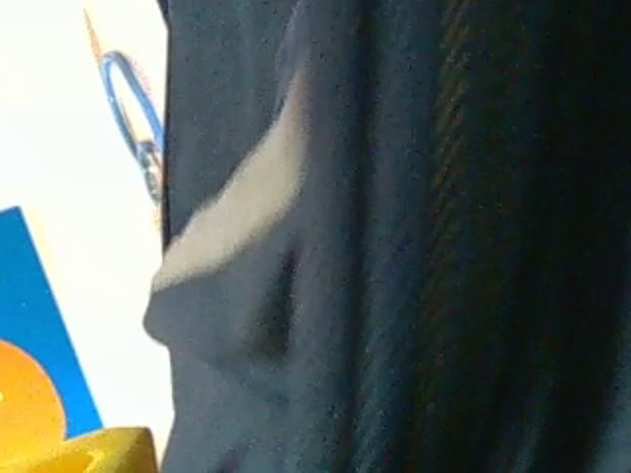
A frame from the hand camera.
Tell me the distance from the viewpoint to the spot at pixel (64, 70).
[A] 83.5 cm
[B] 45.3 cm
A
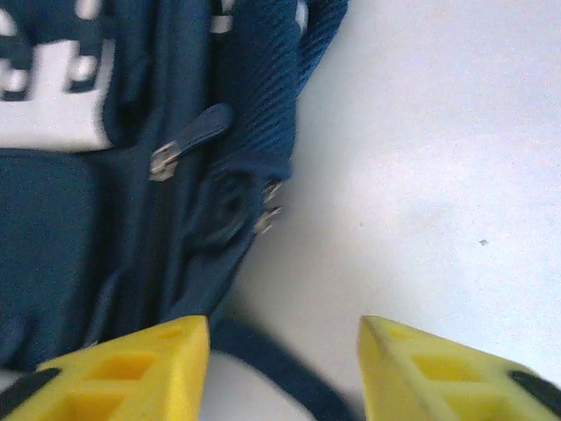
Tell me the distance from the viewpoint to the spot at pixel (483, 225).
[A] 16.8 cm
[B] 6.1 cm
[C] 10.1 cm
A
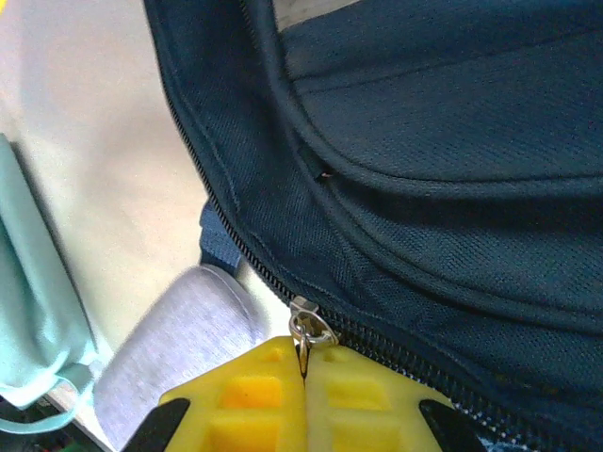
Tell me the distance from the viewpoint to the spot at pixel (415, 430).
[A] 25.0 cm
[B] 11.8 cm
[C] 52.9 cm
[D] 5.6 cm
D
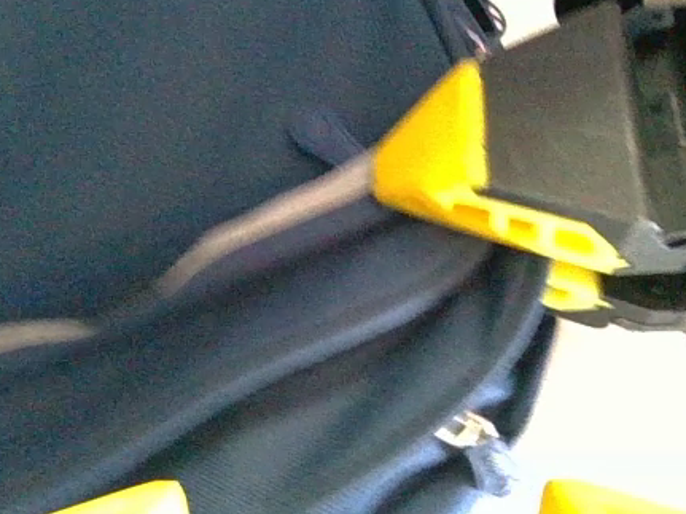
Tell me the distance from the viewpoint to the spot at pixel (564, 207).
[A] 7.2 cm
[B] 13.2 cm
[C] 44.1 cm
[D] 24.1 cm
B
